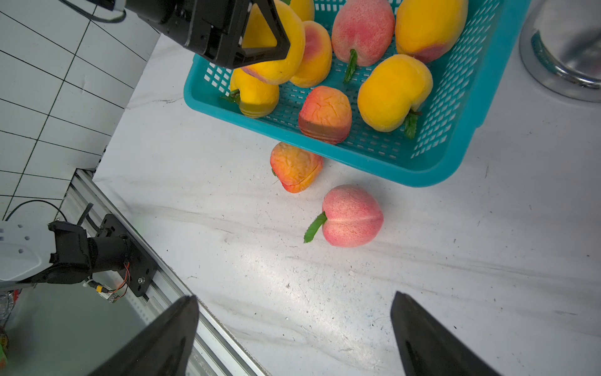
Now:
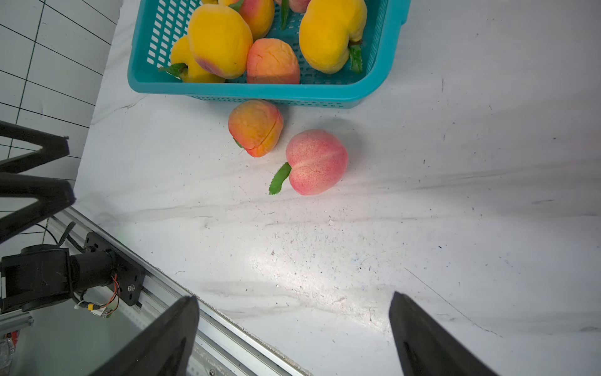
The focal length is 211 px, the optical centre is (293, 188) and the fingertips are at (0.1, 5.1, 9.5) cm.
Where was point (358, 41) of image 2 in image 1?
[417, 111]
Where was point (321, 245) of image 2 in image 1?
[338, 292]
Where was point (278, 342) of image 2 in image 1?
[278, 372]
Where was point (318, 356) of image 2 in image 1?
out of view
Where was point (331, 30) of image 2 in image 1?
[396, 100]
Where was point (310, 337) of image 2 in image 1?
out of view
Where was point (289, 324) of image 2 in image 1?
[292, 359]
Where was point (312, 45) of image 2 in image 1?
[372, 107]
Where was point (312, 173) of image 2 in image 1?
[348, 233]
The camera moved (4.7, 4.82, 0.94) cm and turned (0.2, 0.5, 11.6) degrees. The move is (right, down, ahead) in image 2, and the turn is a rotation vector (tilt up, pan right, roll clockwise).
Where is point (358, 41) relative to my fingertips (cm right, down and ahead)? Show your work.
In image 1: (417, 111)
Lens distortion: small, but non-square pixels can throw off triangulation
Depth ≈ 24.5 cm
Right of the camera ≈ 7.7 cm
Down from the camera ≈ -15.9 cm
From the fingertips = (right, down, depth) − fingertips = (7.7, -15.9, 24.5) − (0.1, 5.1, 9.5) = (7.6, -21.0, 15.0) cm
If I closed now, would that point be between the fingertips? no
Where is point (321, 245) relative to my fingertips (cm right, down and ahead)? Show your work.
In image 1: (338, 292)
Lens distortion: small, but non-square pixels can throw off triangulation
Depth ≈ 28.0 cm
Right of the camera ≈ 3.8 cm
Down from the camera ≈ 7.2 cm
From the fingertips = (right, down, depth) − fingertips = (3.8, 7.2, 28.0) − (0.1, 5.1, 9.5) = (3.7, 2.1, 18.5) cm
If I closed now, would that point be between the fingertips? no
